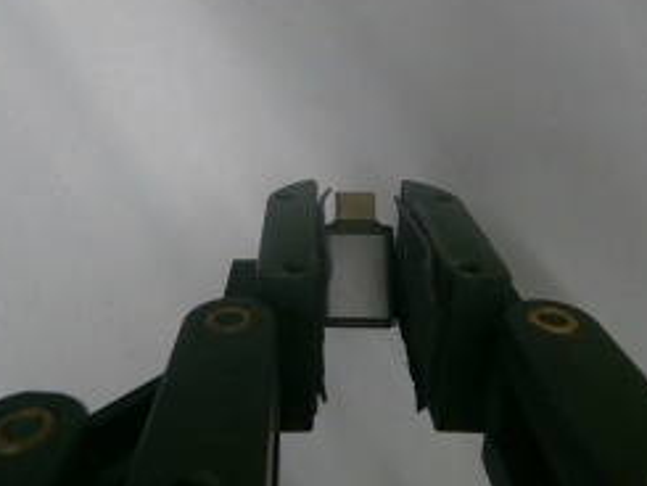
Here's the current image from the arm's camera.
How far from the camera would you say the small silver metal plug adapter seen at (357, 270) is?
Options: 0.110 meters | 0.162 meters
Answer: 0.110 meters
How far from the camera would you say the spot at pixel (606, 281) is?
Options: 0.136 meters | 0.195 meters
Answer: 0.136 meters
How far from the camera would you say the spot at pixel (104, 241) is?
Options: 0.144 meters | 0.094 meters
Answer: 0.144 meters
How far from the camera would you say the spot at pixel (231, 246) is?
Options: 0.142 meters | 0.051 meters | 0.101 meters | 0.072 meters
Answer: 0.142 meters
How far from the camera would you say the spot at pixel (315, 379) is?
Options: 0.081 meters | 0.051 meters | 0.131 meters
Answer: 0.081 meters
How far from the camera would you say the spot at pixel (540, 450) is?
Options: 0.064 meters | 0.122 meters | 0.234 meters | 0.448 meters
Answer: 0.064 meters
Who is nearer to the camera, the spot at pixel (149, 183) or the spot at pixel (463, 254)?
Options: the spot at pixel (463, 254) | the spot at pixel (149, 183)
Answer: the spot at pixel (463, 254)
